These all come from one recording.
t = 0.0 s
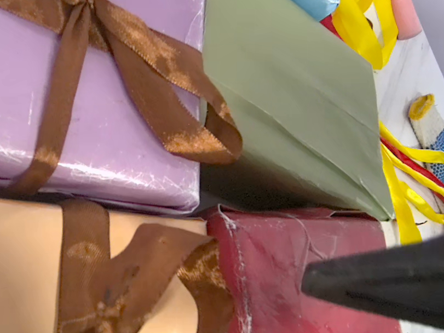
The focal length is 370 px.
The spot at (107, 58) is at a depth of 0.146 metres.
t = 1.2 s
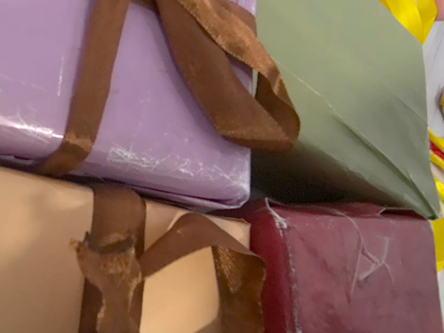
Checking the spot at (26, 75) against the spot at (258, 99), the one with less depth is the spot at (26, 75).
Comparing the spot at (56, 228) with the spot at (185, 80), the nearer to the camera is the spot at (56, 228).
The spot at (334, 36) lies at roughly 0.233 metres from the camera.
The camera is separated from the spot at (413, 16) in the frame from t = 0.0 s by 0.558 metres.
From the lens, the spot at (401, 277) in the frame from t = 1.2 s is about 0.212 metres away.
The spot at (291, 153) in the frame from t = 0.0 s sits 0.239 metres from the camera.
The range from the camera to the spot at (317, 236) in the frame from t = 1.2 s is 0.172 metres.
